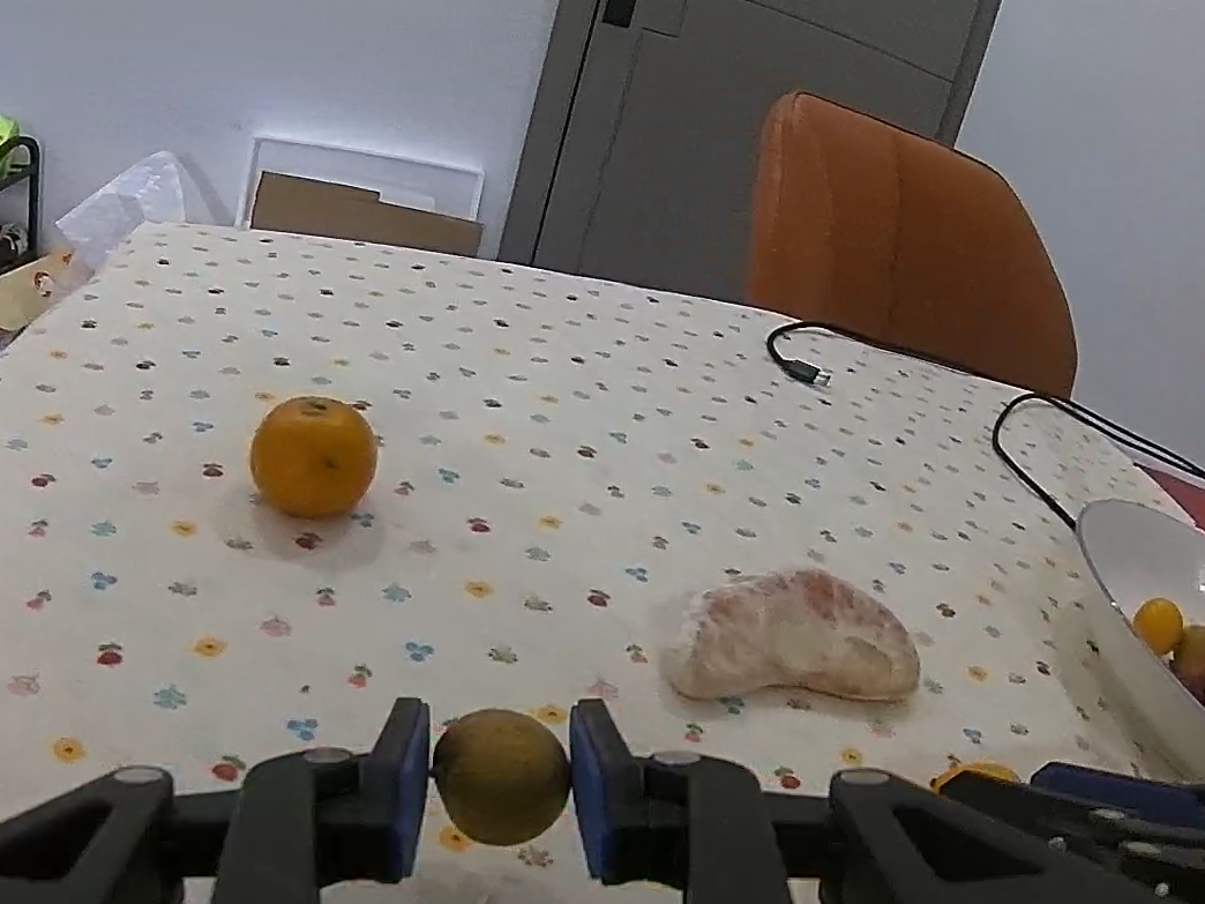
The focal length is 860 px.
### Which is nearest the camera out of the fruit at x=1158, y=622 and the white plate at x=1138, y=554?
the fruit

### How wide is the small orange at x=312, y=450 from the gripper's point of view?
3.8 centimetres

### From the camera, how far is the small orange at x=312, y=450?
24.7 centimetres

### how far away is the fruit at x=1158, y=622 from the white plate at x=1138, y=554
6.1 centimetres

